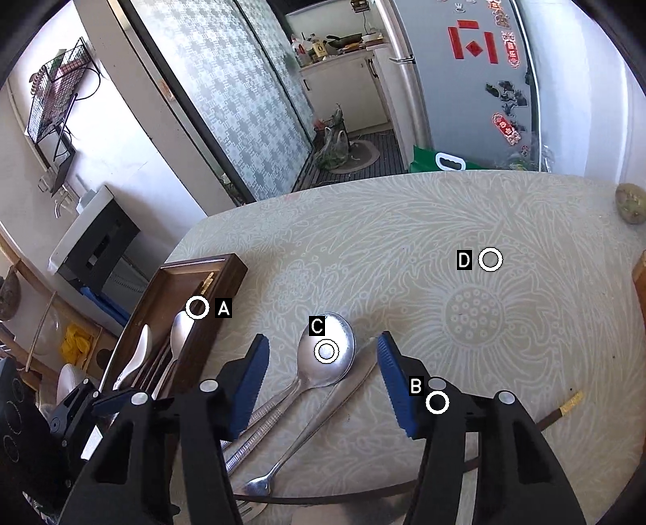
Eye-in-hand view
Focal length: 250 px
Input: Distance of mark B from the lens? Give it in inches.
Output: 2.6
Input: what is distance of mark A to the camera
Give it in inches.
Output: 9.8
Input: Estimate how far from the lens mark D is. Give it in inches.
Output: 6.6
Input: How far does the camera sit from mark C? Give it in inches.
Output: 6.1
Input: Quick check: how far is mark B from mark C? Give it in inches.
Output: 3.8
